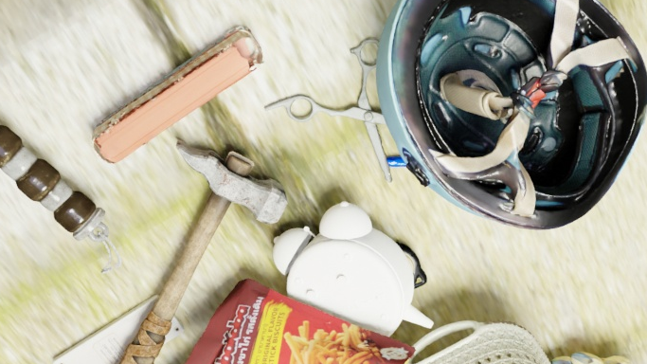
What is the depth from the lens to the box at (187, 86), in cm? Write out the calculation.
Opposite edges: (97, 152), (256, 40)
Physical size across the line of sight ≈ 18.4 cm
Size in the image = sqrt((256 - 97)^2 + (152 - 40)^2) = 194 px
Focal length ≈ 870 px
Distance from the camera = focal length * physical size / size in the image = 870 * 18.4 / 194 = 82.5 cm
